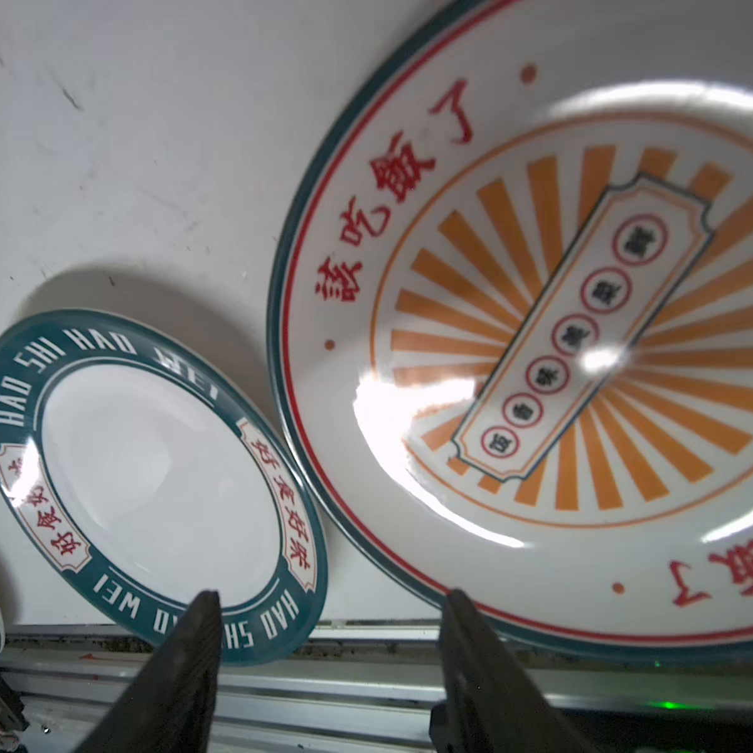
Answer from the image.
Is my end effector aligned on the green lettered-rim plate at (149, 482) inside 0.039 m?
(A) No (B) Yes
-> A
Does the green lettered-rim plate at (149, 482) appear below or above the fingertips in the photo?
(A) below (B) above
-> B
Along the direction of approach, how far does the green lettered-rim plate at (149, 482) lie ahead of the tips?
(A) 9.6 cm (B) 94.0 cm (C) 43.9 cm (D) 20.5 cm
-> A
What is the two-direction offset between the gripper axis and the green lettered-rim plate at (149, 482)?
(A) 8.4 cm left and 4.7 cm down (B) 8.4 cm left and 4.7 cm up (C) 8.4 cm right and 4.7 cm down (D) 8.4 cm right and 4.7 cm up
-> A
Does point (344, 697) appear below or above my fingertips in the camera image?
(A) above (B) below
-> B
